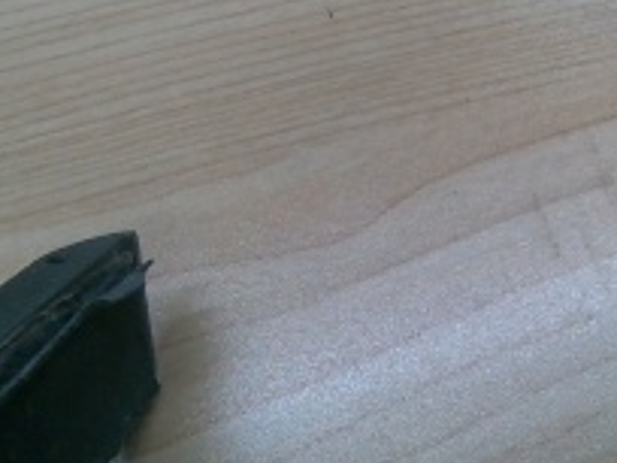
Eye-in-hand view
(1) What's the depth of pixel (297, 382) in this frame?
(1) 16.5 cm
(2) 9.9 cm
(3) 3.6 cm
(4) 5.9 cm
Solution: 2
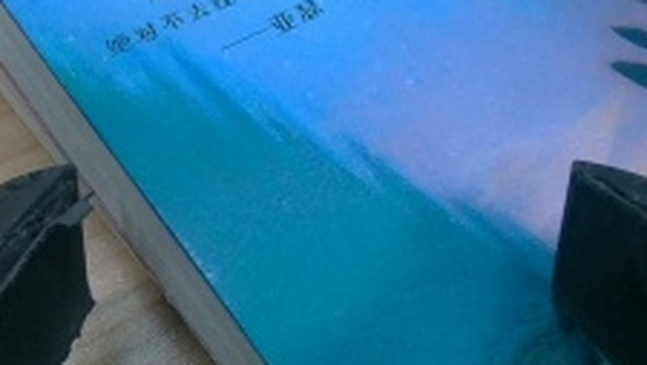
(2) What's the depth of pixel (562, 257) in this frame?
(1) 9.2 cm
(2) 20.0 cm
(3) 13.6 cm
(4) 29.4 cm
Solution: 1
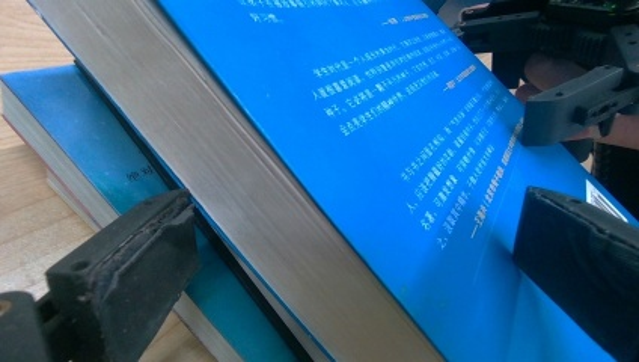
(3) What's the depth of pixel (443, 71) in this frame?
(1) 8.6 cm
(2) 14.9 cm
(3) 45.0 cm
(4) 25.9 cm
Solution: 2
